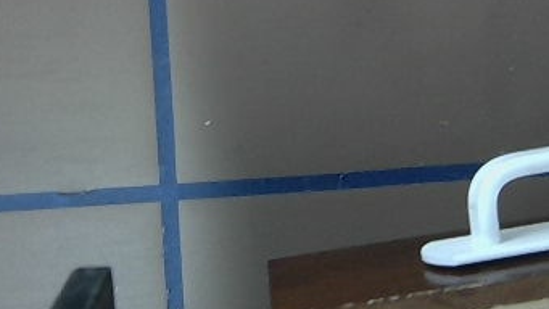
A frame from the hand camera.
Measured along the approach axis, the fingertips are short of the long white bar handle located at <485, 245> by 11 cm.
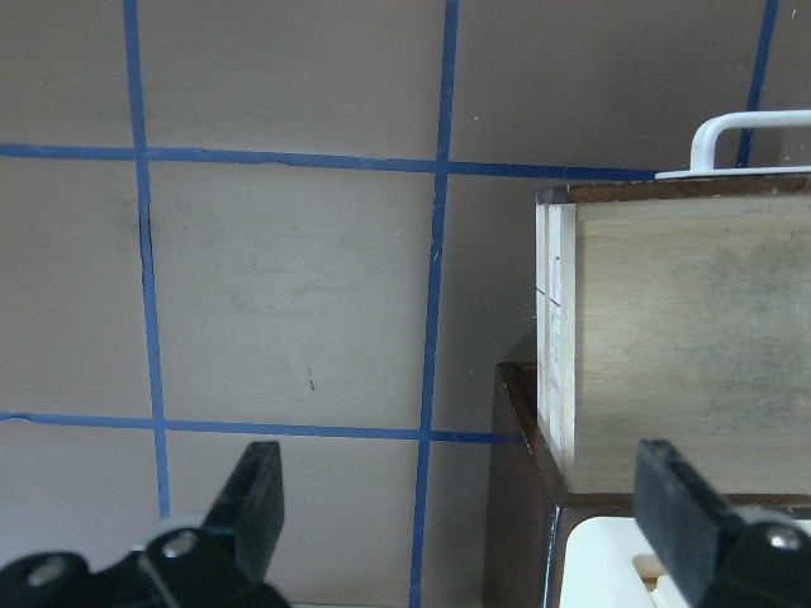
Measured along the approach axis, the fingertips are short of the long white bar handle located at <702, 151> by 19 cm.
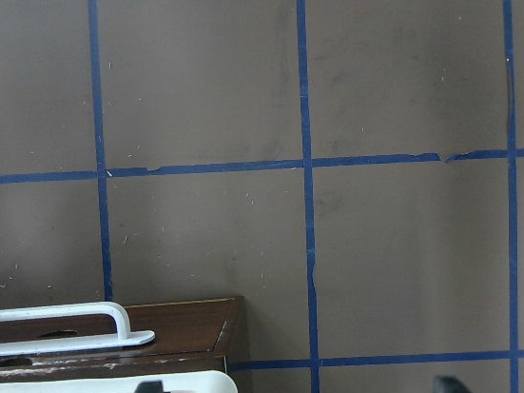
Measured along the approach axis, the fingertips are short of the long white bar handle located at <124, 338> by 20 cm.
